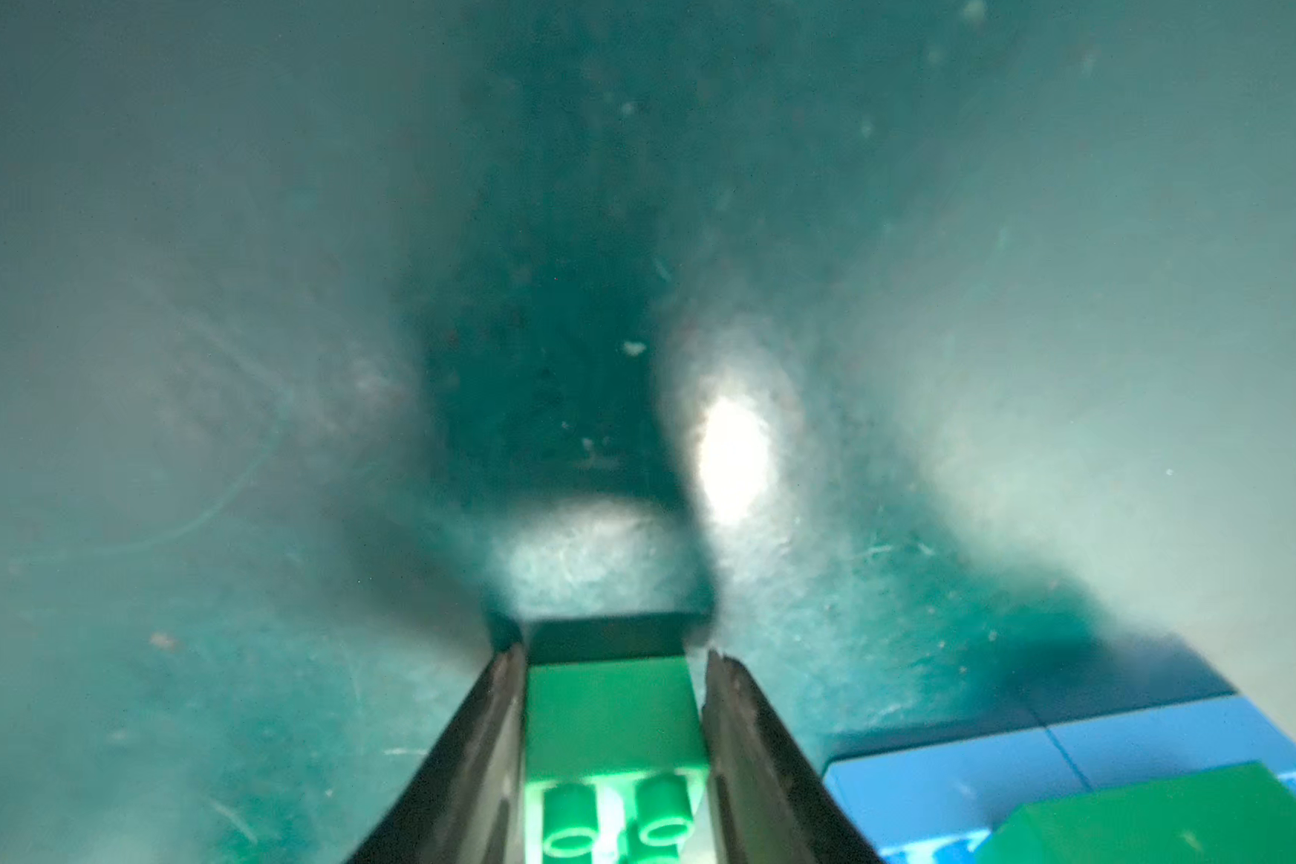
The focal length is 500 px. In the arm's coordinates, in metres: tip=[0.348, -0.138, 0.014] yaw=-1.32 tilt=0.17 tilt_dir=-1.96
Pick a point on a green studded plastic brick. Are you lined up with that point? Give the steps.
Green studded plastic brick: pixel (619, 766)
Going straight down, the gripper lands at: (621, 689)
Gap right in the image ≈ -0.002 m
Gap up in the image ≈ 0.008 m (as if seen from straight overhead; perspective puts the point's pixel below the landing spot)
Image right, in the arm's axes = (cos(yaw), sin(yaw)) = (cos(-1.32), sin(-1.32)) = (0.248, -0.969)
Image up, in the arm's axes = (-sin(yaw), cos(yaw)) = (0.969, 0.248)
Move = gap right × image right + gap up × image up = -0.002 × (0.248, -0.969) + 0.008 × (0.969, 0.248) = (0.007, 0.004) m
New position = tip + move = (0.348, -0.138) + (0.007, 0.004) = (0.355, -0.134) m
Distance to move = √(0.007² + 0.004²) = 0.008 m
Lined up (within 0.02 m)? 0.008 < 0.02, so yes
